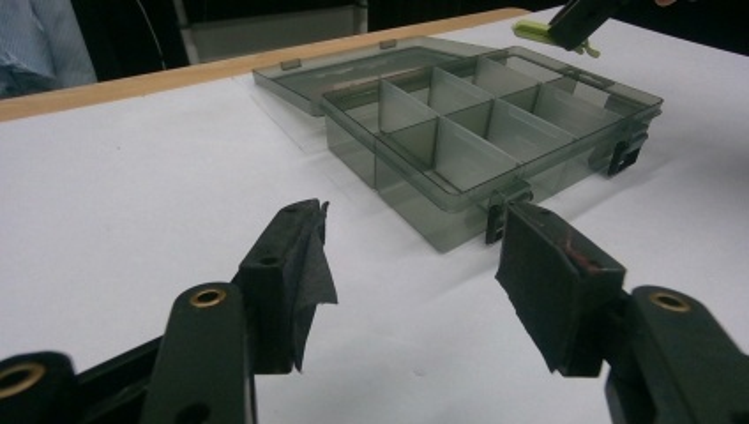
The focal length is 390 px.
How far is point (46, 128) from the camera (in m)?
0.297
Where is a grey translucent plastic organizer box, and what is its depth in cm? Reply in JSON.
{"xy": [467, 135], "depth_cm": 22.3}
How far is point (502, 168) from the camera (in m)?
0.209
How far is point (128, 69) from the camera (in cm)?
143.2
